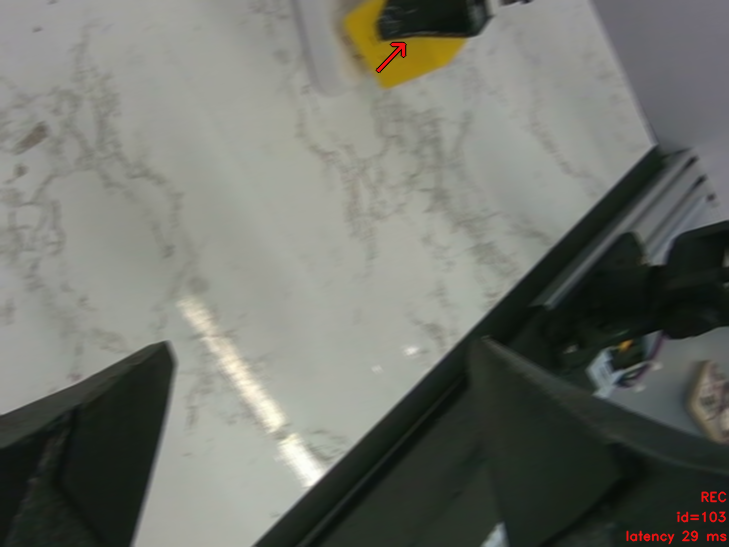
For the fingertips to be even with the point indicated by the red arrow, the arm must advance 26.9 centimetres.
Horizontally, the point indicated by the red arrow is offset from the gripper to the right.
